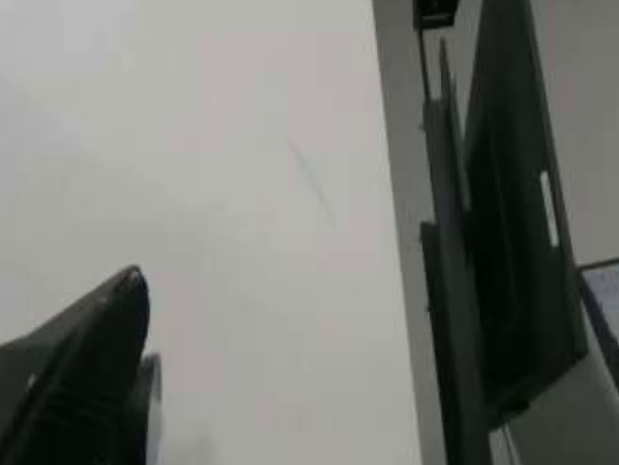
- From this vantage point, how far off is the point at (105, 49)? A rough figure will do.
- I'd estimate 107 cm.
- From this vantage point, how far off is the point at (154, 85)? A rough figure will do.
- I'd estimate 104 cm.
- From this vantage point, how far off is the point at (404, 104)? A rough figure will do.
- I'd estimate 344 cm.
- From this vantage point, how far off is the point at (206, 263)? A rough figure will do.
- I'd estimate 96 cm.
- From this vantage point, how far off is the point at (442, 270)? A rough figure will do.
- I'd estimate 104 cm.
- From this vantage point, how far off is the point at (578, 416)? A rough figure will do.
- I'd estimate 172 cm.
